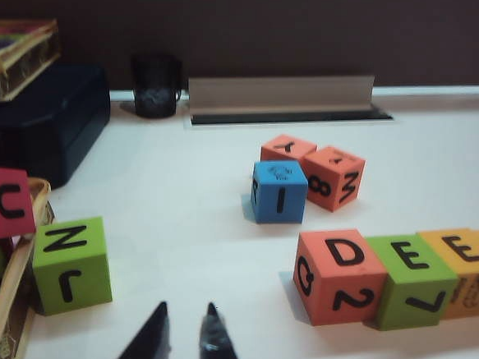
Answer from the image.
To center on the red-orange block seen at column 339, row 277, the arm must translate right.
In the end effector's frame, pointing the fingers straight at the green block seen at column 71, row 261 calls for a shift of 103 millimeters to the left and 114 millimeters down.
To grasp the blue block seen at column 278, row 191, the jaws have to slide right.
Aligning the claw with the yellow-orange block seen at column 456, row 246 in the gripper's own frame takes 194 millimeters to the right and 121 millimeters down.
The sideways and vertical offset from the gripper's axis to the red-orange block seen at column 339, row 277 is 91 millimeters to the right and 119 millimeters down.
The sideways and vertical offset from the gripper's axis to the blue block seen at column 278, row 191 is 64 millimeters to the right and 128 millimeters down.
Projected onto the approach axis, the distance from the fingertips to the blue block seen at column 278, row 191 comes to 259 millimeters.
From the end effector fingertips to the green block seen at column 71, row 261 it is 209 millimeters.
